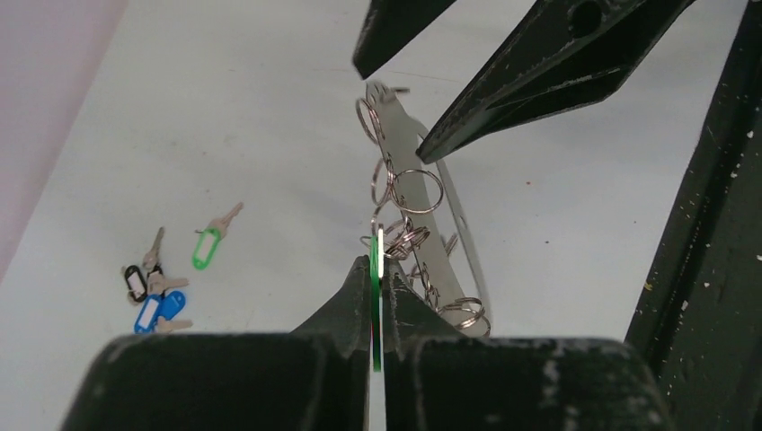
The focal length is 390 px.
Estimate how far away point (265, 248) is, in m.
0.399
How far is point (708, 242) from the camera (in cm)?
28.0
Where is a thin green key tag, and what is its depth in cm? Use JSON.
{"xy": [210, 237], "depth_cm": 42.0}
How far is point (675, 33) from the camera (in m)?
0.312
